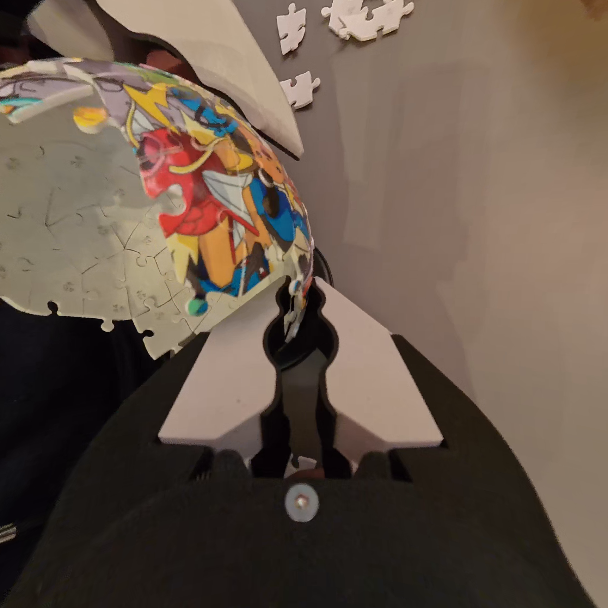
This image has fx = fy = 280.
camera range to the grey table near (475, 225) = 5.4 inches.
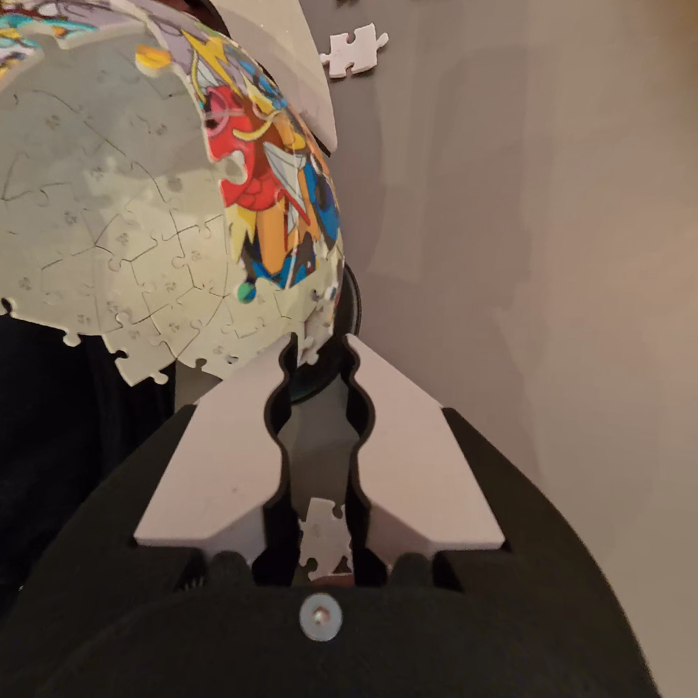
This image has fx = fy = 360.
camera range to the ball near (102, 206) = 4.2 inches.
